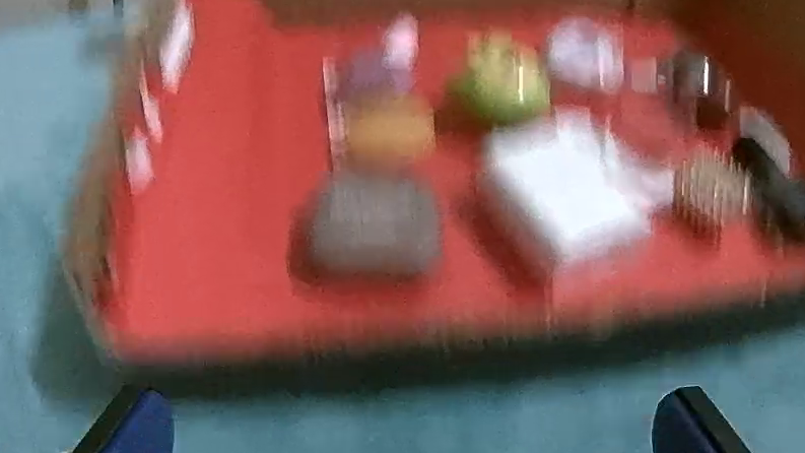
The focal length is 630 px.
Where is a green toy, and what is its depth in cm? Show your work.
Location: (501, 83)
Endpoints: (465, 62), (547, 111)
Span in pixels = √((547 − 465)² + (111 − 62)²) = 96 px
Physical span ≈ 4.2 cm
Distance = focal length × physical span / span in pixels = 630 × 4.2 / 96 = 27.6 cm
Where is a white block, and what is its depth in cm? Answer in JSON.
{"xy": [562, 195], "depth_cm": 21.9}
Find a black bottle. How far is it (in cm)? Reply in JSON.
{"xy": [786, 195], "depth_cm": 23.6}
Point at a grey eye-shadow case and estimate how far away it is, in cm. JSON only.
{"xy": [370, 231], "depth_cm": 21.3}
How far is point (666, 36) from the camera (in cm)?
38.7
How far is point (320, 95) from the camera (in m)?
0.31
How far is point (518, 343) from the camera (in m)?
0.20
